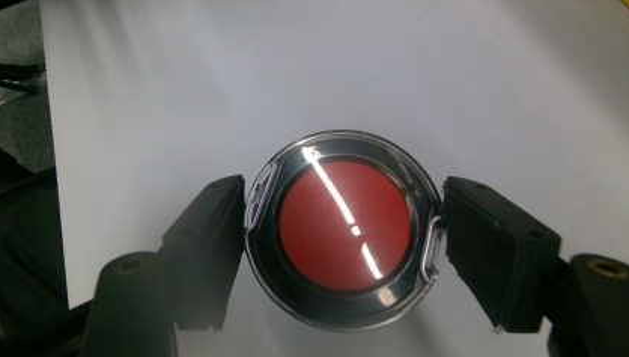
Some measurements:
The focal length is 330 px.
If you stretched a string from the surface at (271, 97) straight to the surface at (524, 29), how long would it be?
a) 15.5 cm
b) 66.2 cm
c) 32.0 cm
a
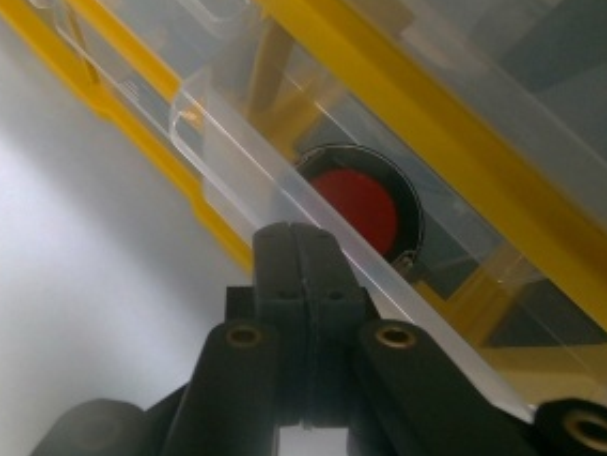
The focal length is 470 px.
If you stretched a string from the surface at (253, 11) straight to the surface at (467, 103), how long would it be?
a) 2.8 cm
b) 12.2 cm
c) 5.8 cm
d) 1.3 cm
c
